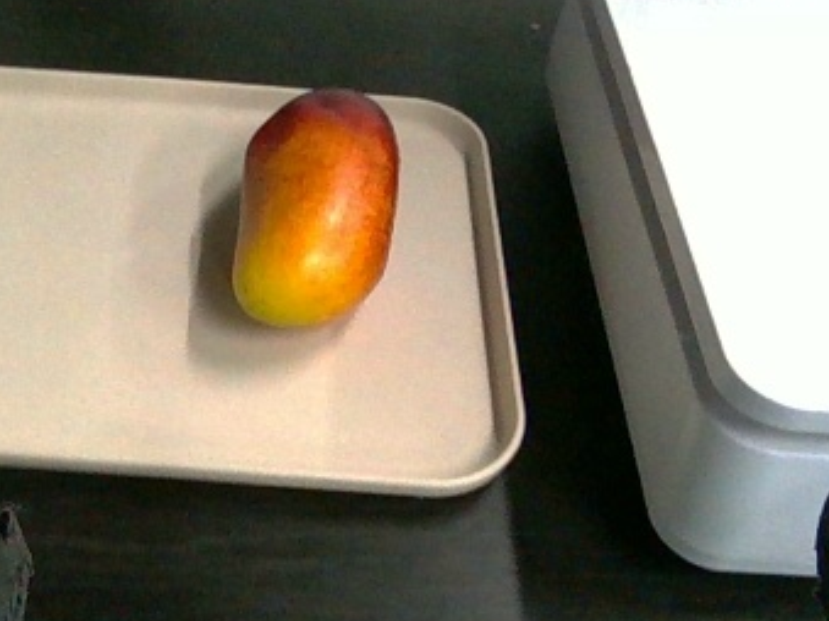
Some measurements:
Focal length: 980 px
need width of the mango
[1] 58 mm [2] 27 mm [3] 124 mm
1
